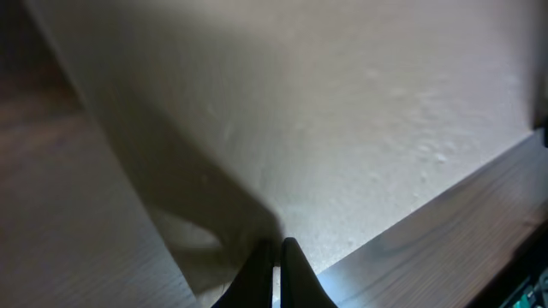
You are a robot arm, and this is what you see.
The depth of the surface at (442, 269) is 30.3 cm.
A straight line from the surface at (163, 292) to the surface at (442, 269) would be 28.5 cm long.
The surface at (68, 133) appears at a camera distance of 16.1 cm.
